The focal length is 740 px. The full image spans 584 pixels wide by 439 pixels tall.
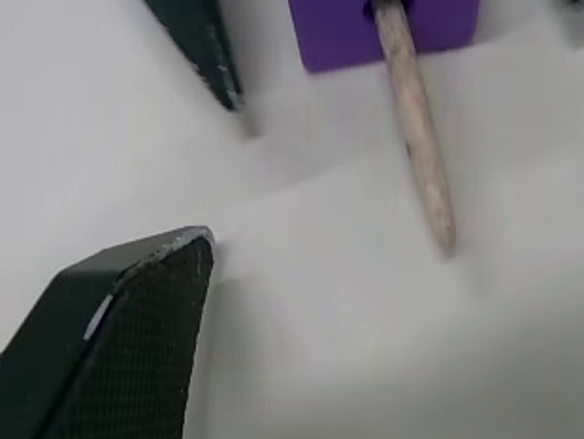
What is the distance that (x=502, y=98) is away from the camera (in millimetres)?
113

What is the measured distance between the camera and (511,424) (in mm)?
96

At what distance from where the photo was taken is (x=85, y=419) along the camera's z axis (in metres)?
0.066

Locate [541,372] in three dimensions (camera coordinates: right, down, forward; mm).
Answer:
(34, 21, 98)

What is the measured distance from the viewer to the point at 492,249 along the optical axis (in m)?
0.105

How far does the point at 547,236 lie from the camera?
104 mm

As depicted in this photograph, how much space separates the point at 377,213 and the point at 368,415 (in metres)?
0.029

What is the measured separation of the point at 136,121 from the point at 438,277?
5.3 centimetres

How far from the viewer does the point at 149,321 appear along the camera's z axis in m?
0.080

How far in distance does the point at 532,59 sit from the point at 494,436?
0.059 m

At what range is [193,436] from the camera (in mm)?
102

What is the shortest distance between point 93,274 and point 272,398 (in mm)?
35

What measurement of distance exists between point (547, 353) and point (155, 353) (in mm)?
52

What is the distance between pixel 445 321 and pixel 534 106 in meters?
0.037

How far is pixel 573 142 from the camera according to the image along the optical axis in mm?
109

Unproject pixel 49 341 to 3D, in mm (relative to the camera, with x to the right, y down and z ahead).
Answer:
(-21, 11, 69)

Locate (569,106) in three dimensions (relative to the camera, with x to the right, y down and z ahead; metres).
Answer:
(0.044, -0.018, 0.111)

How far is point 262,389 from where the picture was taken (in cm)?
10.3

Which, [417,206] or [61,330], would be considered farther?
[417,206]

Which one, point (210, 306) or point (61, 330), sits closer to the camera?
point (61, 330)

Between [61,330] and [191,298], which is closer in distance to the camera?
[61,330]
